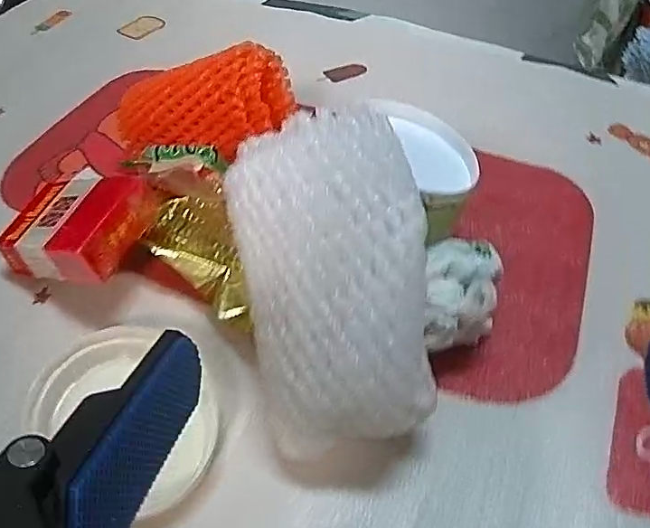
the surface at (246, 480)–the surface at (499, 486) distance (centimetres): 10.3
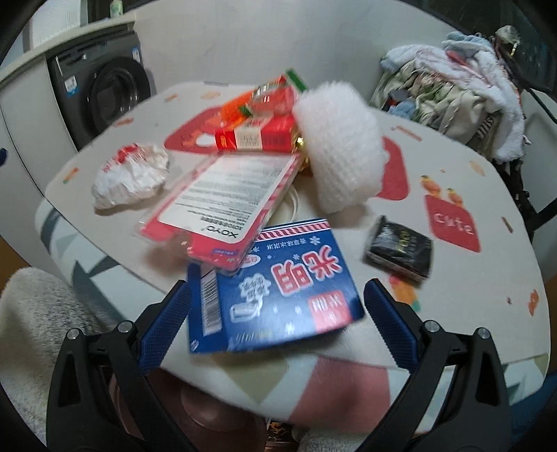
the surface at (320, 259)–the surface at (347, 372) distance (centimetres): 9.0
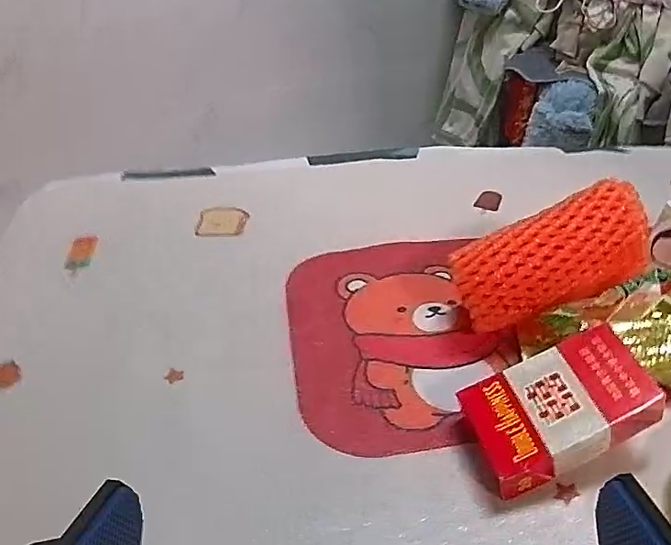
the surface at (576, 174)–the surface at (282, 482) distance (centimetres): 41.4
